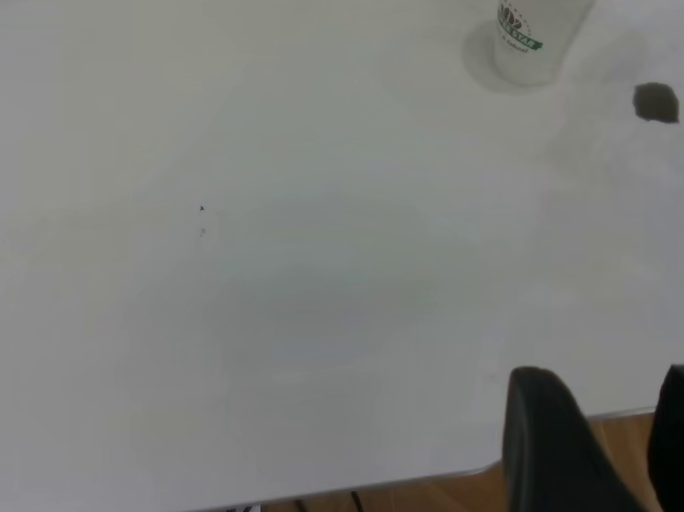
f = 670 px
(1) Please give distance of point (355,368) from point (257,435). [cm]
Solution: Somewhere around 8.3 centimetres.
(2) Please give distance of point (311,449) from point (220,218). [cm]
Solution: Somewhere around 20.0 centimetres.
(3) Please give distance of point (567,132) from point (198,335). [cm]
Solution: Somewhere around 34.6 centimetres.
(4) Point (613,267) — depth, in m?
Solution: It's 0.513 metres away.
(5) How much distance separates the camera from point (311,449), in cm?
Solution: 46.0 centimetres or so.
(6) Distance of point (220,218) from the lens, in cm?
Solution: 54.5 centimetres from the camera.
